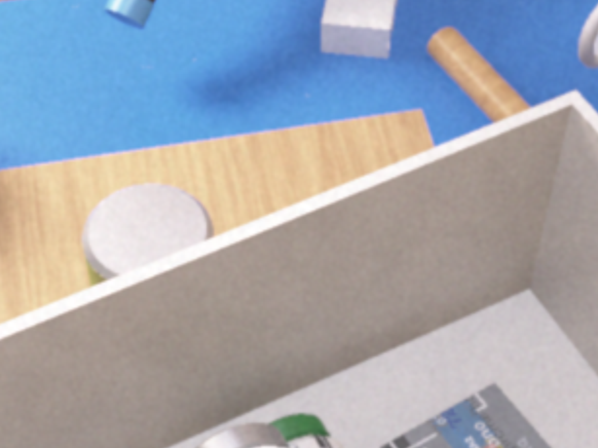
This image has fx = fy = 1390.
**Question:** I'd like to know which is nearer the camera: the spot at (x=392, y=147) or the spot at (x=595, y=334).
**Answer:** The spot at (x=595, y=334)

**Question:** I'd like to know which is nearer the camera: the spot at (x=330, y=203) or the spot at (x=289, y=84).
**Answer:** The spot at (x=330, y=203)

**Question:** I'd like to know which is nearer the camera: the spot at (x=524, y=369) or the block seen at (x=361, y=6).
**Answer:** The spot at (x=524, y=369)

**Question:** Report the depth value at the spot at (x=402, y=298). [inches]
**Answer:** 31.8 inches

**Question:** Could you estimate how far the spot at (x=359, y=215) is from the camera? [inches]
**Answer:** 28.5 inches

